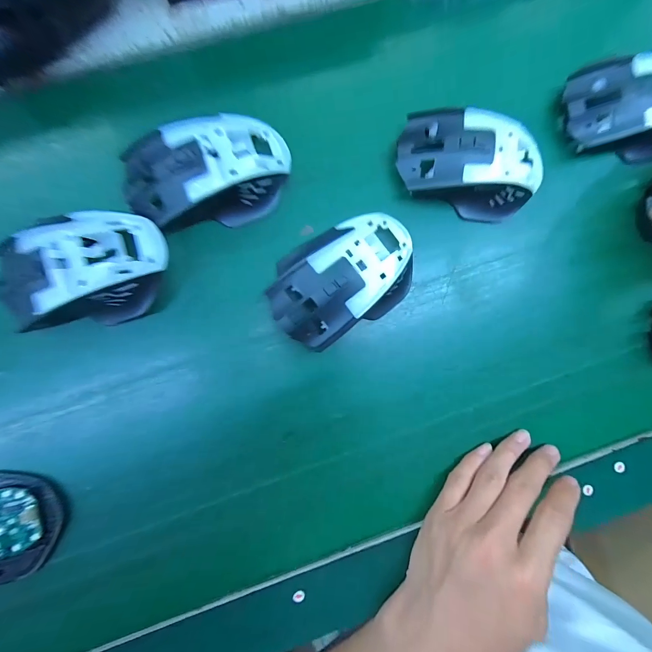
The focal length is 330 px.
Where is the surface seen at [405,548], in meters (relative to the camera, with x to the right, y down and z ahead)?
(0.059, 0.166, 0.245)

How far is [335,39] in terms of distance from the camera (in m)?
0.333

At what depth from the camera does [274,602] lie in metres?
0.242

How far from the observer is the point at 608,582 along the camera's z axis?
1.510 ft

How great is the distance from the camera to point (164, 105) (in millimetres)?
293

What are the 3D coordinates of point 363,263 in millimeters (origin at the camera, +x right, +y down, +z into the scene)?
(26, -43, 222)

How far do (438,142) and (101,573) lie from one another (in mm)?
396

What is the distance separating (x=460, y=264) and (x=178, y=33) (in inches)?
11.02

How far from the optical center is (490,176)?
228mm

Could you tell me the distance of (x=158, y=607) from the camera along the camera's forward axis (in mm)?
238

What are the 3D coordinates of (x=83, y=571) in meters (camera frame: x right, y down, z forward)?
(-0.174, 0.176, 0.233)

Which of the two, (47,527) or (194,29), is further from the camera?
(194,29)

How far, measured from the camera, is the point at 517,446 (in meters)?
0.245

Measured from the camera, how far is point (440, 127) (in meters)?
0.236

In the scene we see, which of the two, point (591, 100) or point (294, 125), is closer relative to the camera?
point (591, 100)

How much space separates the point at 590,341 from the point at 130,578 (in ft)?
1.313

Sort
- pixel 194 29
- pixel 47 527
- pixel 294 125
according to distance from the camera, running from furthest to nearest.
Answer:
pixel 294 125
pixel 194 29
pixel 47 527

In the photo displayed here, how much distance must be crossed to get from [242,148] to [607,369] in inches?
13.10

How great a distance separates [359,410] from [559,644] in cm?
20.4

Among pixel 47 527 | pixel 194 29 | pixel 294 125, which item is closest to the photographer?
pixel 47 527

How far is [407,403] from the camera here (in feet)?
0.826

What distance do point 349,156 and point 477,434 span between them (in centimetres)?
34.8
